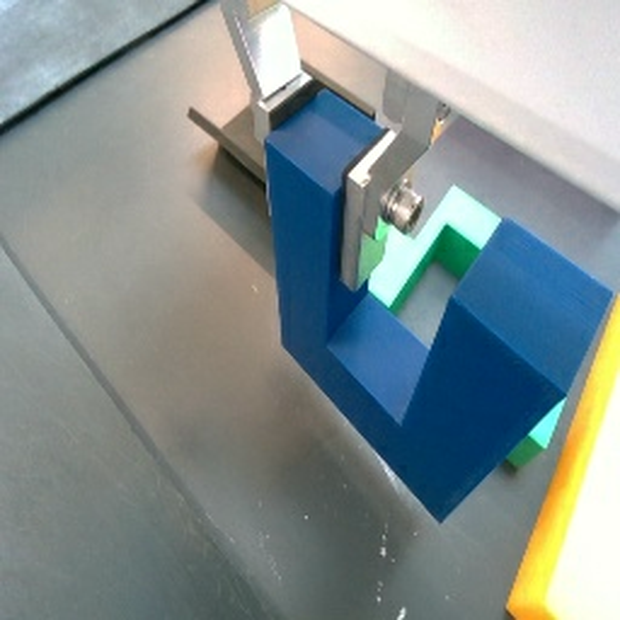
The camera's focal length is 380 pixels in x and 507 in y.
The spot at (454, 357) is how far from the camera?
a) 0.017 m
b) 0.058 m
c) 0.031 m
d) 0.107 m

d) 0.107 m

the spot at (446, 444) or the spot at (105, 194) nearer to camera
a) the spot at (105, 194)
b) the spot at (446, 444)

b) the spot at (446, 444)

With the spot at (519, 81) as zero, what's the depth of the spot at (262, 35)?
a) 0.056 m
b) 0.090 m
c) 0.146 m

a) 0.056 m

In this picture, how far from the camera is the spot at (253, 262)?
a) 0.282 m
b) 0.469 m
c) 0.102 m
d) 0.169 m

a) 0.282 m

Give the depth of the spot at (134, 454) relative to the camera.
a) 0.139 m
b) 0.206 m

b) 0.206 m

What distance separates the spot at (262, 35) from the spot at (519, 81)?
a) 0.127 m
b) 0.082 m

b) 0.082 m

